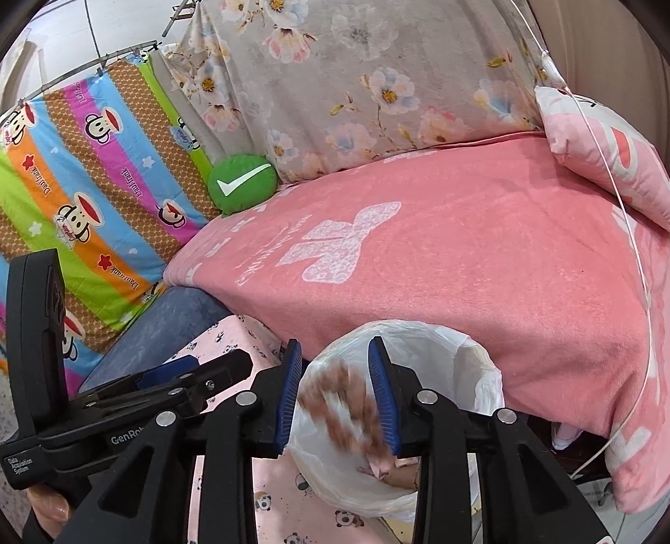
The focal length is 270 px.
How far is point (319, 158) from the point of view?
1.086 m

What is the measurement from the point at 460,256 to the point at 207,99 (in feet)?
4.128

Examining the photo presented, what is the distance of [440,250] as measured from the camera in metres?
0.395

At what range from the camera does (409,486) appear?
20.0 centimetres

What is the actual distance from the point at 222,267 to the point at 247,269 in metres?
0.153

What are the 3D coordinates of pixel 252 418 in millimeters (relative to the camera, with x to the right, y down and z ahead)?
(-26, 45, 72)

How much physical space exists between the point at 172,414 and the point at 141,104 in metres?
1.425

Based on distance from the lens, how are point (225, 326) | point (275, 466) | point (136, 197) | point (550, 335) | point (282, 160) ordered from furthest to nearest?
point (282, 160), point (136, 197), point (225, 326), point (275, 466), point (550, 335)

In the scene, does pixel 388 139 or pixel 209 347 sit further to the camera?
pixel 388 139

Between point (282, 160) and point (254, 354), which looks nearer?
point (254, 354)

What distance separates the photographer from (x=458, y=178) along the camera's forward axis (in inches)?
21.74

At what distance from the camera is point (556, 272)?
0.257 metres

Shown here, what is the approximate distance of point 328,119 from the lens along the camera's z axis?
891mm

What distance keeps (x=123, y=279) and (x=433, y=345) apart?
1149mm

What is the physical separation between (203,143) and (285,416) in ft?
4.728

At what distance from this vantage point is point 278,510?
0.673 feet

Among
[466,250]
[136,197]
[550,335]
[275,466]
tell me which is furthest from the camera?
[136,197]

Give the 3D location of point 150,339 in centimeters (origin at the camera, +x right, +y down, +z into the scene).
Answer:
(-61.7, 21.8, 72.9)

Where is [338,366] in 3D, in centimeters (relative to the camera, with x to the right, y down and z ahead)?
(0.4, 13.3, 36.2)

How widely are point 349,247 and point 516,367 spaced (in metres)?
0.361

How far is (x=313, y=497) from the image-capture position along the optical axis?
0.210 metres

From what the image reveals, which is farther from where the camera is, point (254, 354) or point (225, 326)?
point (225, 326)

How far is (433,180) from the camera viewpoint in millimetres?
596
